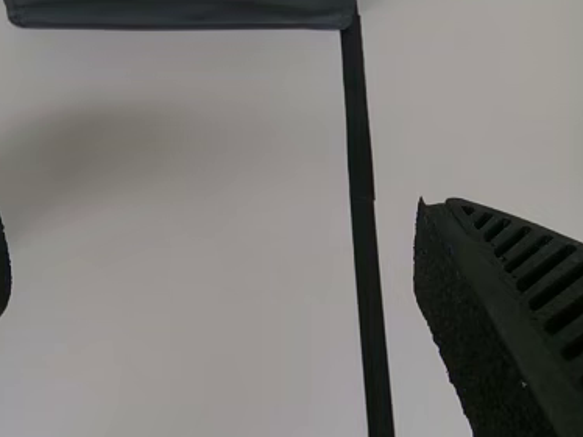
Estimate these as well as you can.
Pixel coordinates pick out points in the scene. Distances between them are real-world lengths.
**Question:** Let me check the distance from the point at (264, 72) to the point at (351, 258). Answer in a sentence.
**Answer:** The 3D distance between the point at (264, 72) and the point at (351, 258) comes to 17.3cm.

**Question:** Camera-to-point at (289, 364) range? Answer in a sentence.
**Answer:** The point at (289, 364) has a depth from the camera of 42.4cm.

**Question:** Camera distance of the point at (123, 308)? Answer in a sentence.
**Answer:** The depth of the point at (123, 308) is 42.5cm.

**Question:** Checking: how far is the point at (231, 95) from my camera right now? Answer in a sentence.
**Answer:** In camera coordinates, the point at (231, 95) has a depth of 49.6cm.

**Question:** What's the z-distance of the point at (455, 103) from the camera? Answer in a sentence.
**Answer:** The photo places the point at (455, 103) at a depth of 51.5cm.

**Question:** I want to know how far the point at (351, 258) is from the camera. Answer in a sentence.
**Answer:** The camera is separated from the point at (351, 258) by 45.6cm.

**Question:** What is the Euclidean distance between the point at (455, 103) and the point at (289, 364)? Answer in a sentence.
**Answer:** The direct distance between the point at (455, 103) and the point at (289, 364) works out to 25.6cm.

